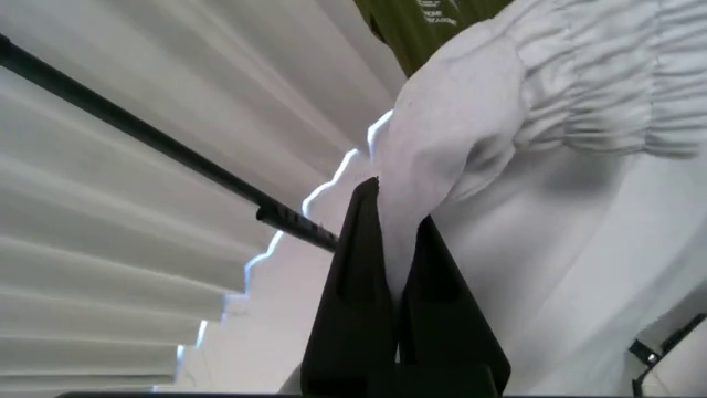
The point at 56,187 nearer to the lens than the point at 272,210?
no

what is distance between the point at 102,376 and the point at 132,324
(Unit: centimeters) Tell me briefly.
It comes to 27.0 centimetres.

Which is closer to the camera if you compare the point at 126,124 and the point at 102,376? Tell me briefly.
The point at 126,124.

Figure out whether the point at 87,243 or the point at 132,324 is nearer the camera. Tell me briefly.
The point at 87,243 is nearer.

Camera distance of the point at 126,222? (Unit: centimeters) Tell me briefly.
The depth is 114.2 centimetres.

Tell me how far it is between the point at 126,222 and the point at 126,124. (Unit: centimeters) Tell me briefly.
My estimate is 92.1 centimetres.

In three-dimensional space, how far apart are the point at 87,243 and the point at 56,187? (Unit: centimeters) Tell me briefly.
19.7 centimetres or so.

